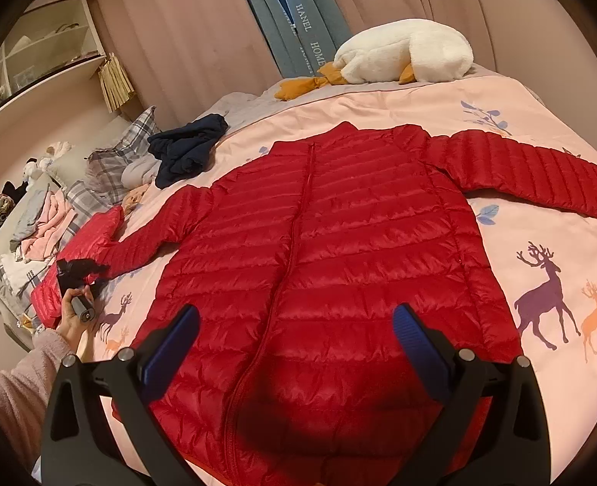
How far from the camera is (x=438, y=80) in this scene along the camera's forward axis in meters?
0.461

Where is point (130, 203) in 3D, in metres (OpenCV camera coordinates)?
(-0.653, -0.149, 0.740)

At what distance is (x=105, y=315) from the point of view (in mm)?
335

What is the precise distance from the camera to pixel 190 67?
1056 millimetres

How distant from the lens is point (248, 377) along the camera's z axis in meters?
0.145

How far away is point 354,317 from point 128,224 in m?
0.787

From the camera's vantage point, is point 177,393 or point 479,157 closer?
point 177,393

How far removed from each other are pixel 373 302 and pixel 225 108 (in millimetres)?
1341

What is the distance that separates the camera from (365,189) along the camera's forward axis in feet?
0.903

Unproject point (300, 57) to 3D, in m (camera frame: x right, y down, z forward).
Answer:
(0.016, -1.014, 1.000)

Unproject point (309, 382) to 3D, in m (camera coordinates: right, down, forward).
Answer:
(0.007, 0.091, 0.135)

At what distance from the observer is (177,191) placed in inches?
18.06

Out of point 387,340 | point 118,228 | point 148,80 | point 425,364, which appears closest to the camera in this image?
point 425,364

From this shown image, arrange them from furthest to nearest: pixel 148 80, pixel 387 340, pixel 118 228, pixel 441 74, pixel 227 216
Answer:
pixel 148 80 > pixel 118 228 > pixel 441 74 > pixel 227 216 > pixel 387 340

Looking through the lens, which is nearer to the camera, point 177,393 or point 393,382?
point 393,382

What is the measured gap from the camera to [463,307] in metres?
0.141

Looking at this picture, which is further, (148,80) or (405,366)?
(148,80)

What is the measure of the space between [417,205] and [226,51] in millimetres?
1427

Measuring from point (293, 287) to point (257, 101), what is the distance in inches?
43.46

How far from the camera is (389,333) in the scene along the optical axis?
149 mm

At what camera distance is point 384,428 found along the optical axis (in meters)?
0.097

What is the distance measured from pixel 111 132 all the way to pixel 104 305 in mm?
1409

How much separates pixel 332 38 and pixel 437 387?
1.400 m
